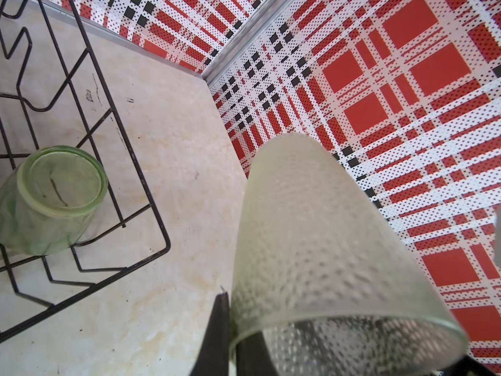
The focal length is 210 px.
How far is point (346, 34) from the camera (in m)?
0.509
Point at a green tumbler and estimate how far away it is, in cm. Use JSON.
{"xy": [48, 200], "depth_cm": 16.7}
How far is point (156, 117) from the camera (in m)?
0.455
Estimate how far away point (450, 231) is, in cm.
44.5
